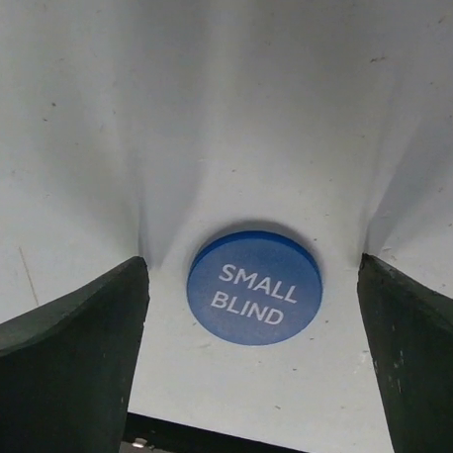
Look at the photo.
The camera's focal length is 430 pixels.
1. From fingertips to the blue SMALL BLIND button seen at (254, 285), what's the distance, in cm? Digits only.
0.8
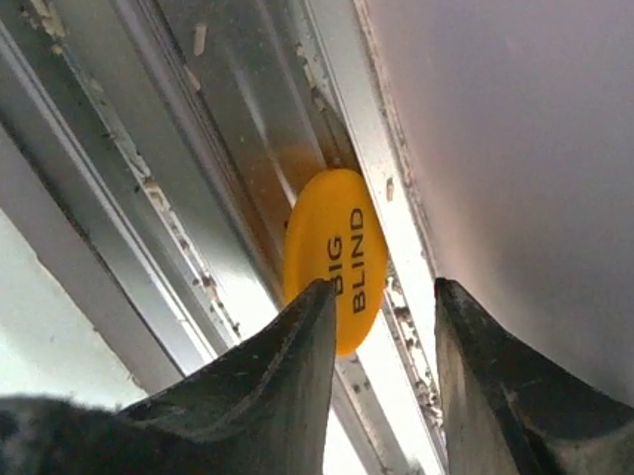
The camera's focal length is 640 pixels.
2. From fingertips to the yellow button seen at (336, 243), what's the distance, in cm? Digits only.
2.0
